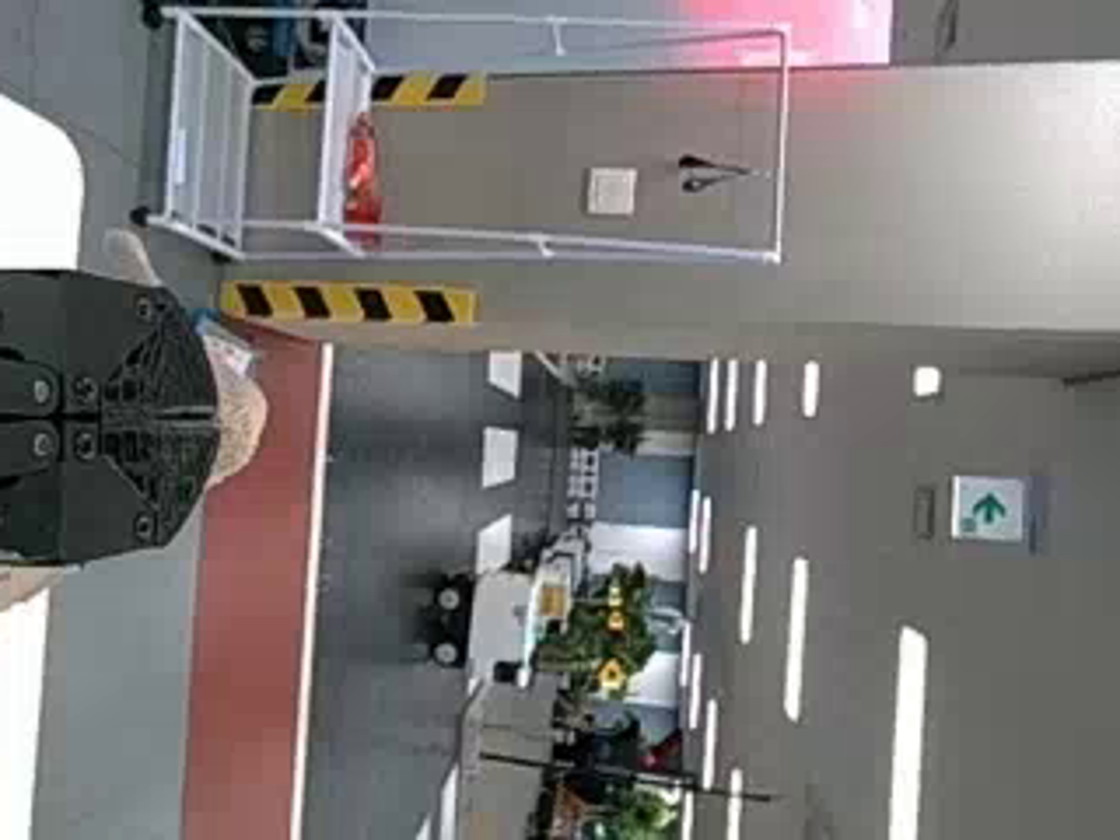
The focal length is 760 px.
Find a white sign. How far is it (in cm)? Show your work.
Position in the image: (988, 519)
Endpoints: (990, 477), (990, 540)
Size in the image = 540 - 477 = 63 px
Actual size ≈ 22.4 cm
Depth = focal length × actual size / size in the image = 760 × 22.4 / 63 = 270.2 cm
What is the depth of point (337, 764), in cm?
361.2
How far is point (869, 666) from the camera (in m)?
4.33
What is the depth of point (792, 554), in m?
6.42
